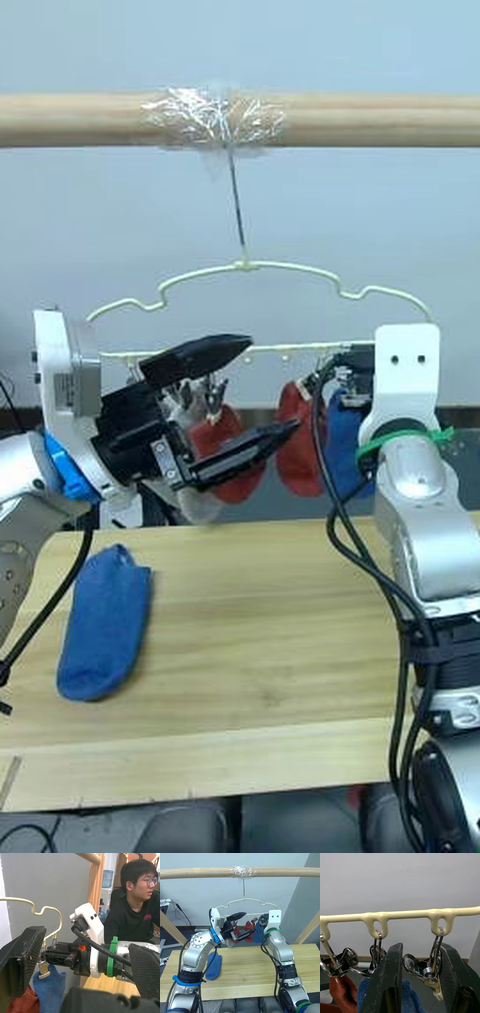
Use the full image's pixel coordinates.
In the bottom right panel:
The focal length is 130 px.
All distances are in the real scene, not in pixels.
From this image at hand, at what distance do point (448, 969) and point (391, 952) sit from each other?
3.5 centimetres

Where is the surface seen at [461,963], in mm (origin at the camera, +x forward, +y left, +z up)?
(70, -34, -17)

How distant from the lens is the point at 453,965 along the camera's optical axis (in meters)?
0.068

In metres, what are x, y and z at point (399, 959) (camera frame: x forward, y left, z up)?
(0.078, 0.000, -0.016)

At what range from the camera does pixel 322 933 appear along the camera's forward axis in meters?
0.111

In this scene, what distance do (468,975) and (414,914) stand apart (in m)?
0.055

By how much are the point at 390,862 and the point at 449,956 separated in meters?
0.711

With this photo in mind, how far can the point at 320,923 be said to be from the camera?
103 mm

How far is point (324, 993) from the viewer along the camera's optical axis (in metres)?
0.869

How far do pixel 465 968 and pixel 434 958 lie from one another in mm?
29

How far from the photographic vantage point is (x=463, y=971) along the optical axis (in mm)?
65

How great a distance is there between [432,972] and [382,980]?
0.046 m

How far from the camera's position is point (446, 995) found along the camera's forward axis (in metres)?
0.073

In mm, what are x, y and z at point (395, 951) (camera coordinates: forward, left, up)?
(83, 3, -11)

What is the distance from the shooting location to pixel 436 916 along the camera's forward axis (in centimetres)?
8.8

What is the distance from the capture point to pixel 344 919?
0.102 metres

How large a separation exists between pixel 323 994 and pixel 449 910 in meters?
1.028

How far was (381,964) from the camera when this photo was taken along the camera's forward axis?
0.239ft
